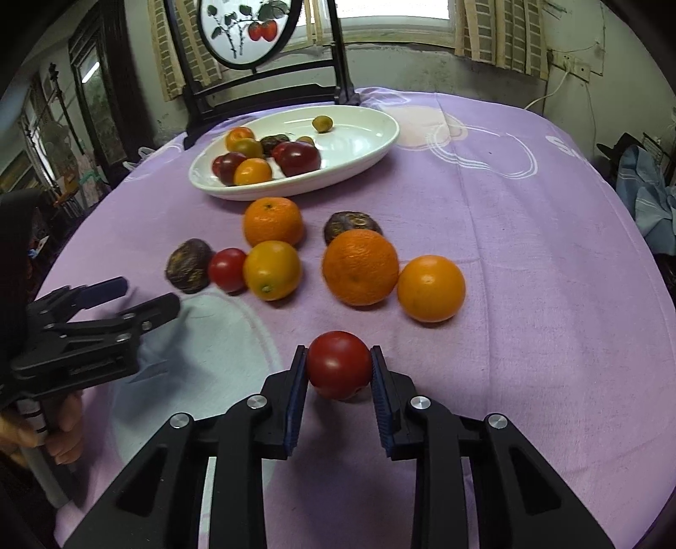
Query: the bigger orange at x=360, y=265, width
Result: Maybe 4.3 cm.
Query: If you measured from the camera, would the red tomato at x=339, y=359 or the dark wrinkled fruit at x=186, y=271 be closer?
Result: Should be the red tomato.
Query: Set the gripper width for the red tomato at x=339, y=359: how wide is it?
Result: 2.8 cm, roughly.
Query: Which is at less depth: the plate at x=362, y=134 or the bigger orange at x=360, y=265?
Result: Should be the bigger orange.
